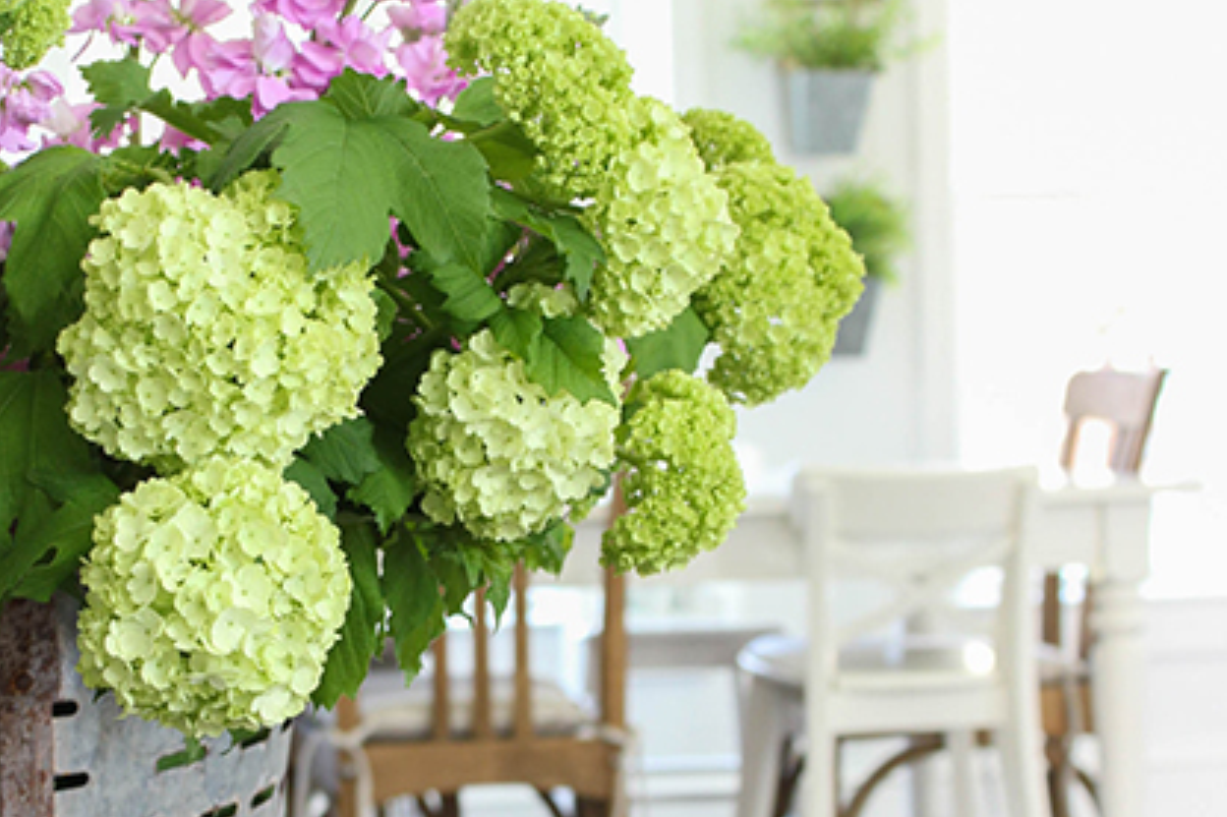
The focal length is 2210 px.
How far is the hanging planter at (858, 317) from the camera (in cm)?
449.0
